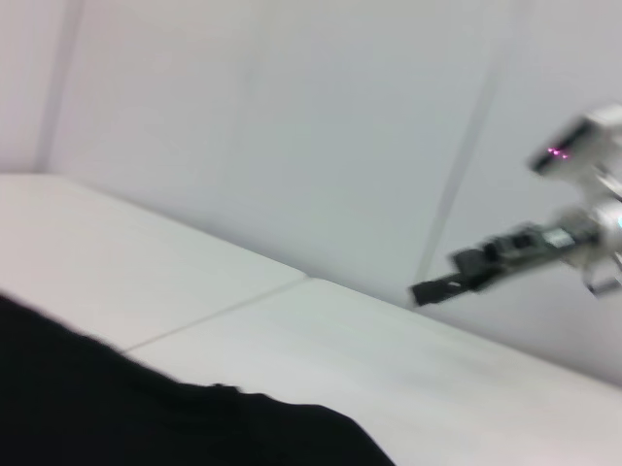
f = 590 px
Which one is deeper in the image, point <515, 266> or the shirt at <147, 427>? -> point <515, 266>
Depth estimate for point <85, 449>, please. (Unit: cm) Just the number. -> 40.8
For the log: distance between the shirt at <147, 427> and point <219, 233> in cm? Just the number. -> 61.5
